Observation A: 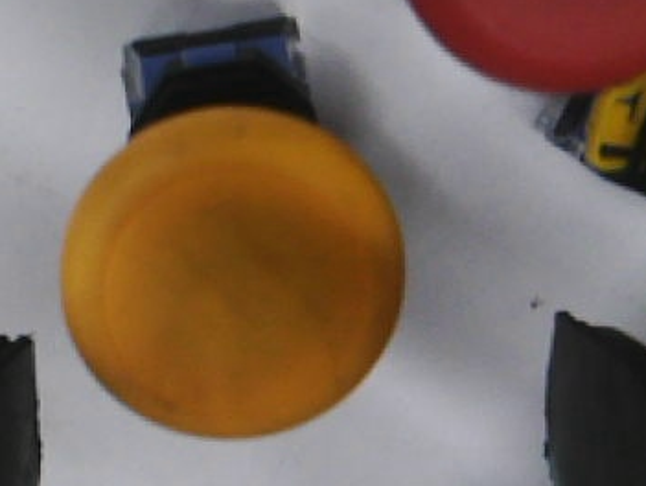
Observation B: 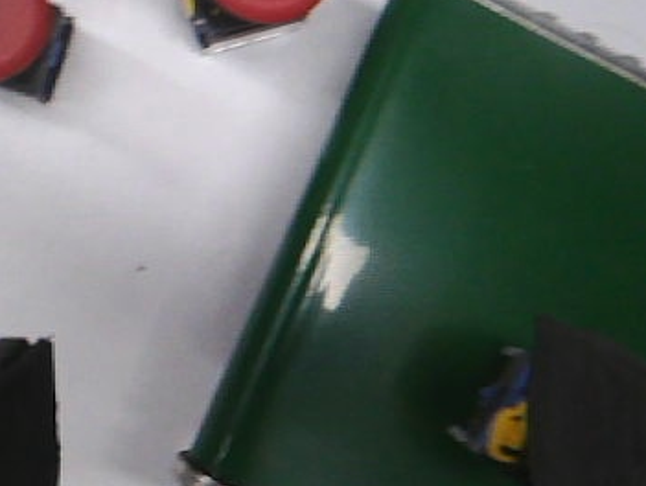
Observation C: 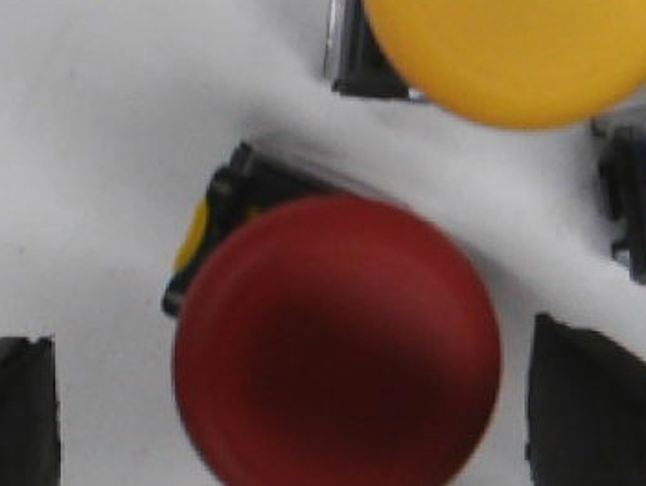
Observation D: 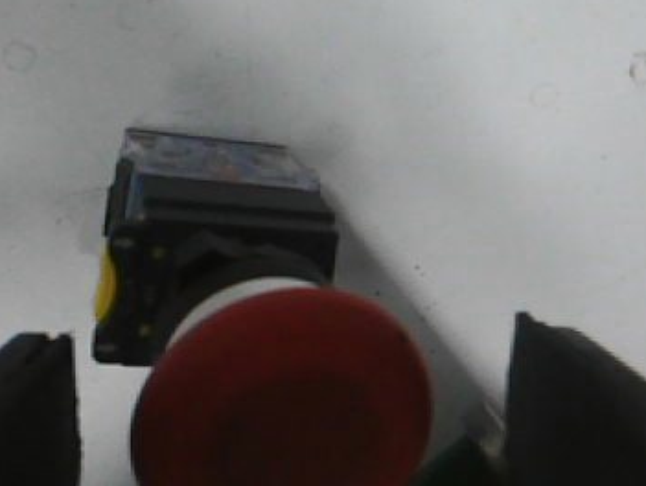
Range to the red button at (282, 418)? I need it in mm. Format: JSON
{"answer_mm": 111}
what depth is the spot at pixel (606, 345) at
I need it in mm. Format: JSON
{"answer_mm": 225}
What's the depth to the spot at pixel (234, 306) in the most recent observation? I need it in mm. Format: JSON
{"answer_mm": 108}
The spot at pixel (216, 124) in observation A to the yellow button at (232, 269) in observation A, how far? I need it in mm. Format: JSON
{"answer_mm": 16}
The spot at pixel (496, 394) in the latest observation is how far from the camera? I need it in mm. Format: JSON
{"answer_mm": 222}
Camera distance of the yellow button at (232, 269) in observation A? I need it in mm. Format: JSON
{"answer_mm": 97}
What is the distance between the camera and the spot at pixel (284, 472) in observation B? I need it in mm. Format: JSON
{"answer_mm": 246}
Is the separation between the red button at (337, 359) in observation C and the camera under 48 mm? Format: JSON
{"answer": false}
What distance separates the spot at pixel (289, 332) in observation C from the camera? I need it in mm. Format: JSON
{"answer_mm": 103}
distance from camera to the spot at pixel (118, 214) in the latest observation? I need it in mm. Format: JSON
{"answer_mm": 148}
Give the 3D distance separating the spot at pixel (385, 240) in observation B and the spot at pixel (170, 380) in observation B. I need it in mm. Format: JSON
{"answer_mm": 102}
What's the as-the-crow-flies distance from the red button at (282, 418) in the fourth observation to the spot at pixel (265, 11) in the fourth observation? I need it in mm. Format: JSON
{"answer_mm": 85}
